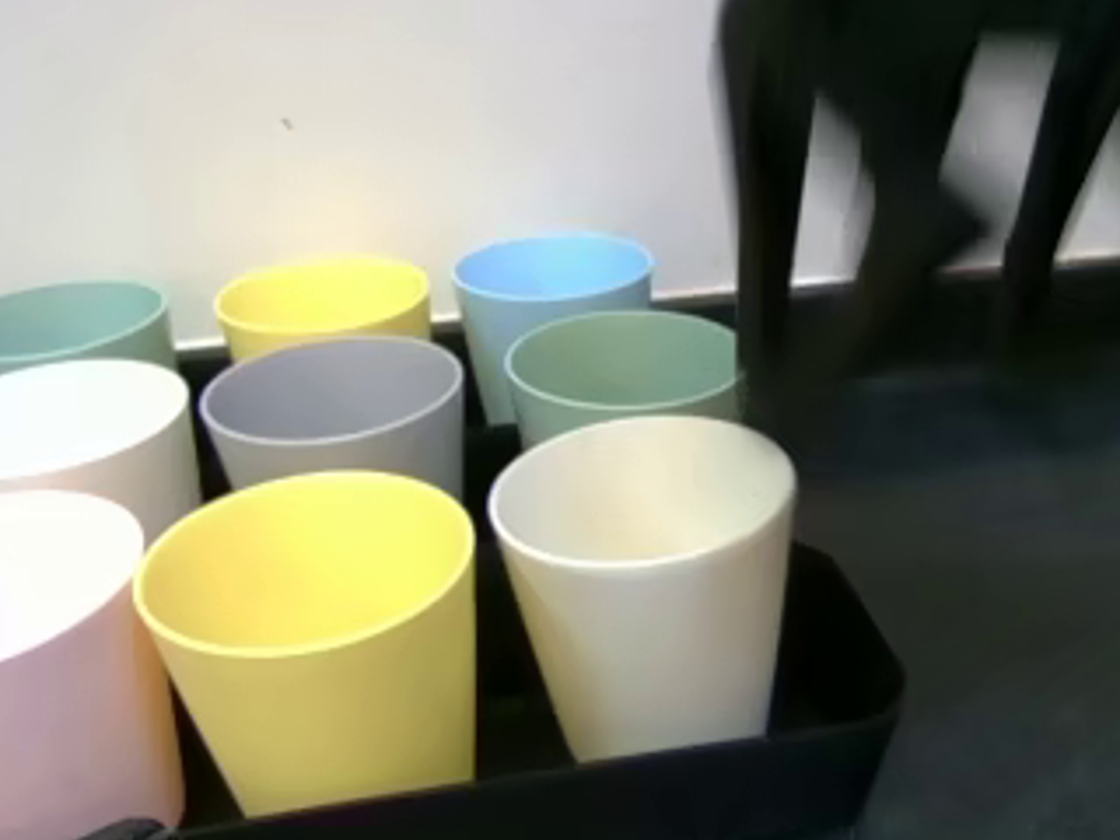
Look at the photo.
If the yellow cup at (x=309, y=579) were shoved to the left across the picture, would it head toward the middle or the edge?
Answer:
The edge.
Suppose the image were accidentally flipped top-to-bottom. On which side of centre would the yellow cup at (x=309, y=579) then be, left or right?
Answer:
Left.
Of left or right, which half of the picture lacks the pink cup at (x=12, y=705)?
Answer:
Right.
